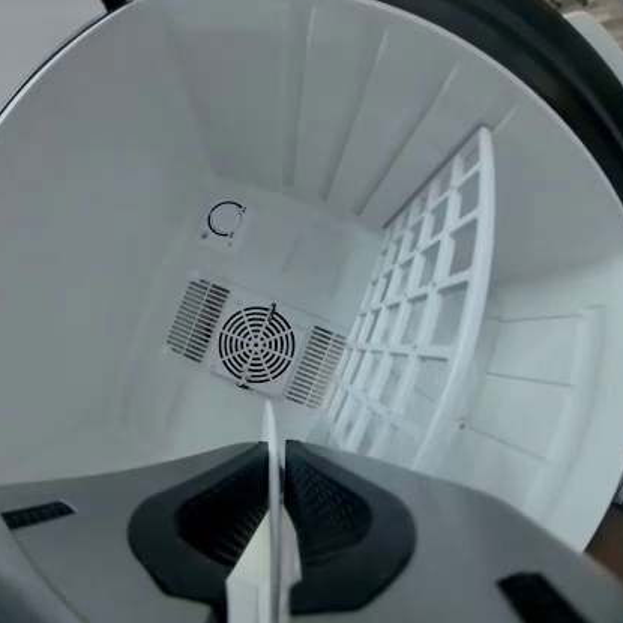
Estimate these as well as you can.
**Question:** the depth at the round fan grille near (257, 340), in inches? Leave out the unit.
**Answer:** 9.2

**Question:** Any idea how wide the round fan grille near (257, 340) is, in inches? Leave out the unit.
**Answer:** 3.2

